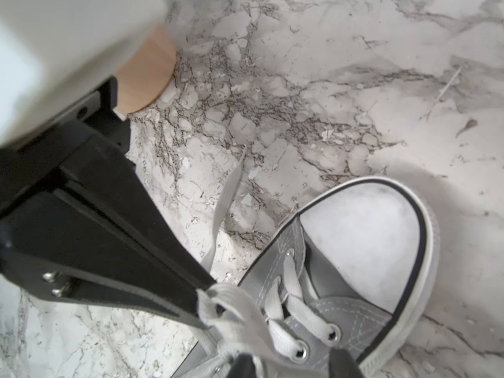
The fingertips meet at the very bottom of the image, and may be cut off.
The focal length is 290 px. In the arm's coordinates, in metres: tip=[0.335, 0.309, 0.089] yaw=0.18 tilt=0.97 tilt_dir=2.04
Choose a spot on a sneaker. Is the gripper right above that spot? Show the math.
Sneaker: pixel (336, 286)
Going straight down, the gripper lands at: (320, 366)
Offset right in the image ≈ 0.010 m
Offset up in the image ≈ 0.033 m
Image right, in the arm's axes = (cos(yaw), sin(yaw)) = (cos(0.18), sin(0.18)) = (0.984, 0.179)
Image up, in the arm's axes = (-sin(yaw), cos(yaw)) = (-0.179, 0.984)
Move = offset right × image right + offset up × image up = 0.010 × (0.984, 0.179) + 0.033 × (-0.179, 0.984) = (0.004, 0.034) m
Goal = tip + move = (0.335, 0.309) + (0.004, 0.034) = (0.339, 0.343) m
Distance to move = √(0.004² + 0.034²) = 0.034 m
Lined up (within 0.02 m)? 0.034 ≥ 0.02, so no
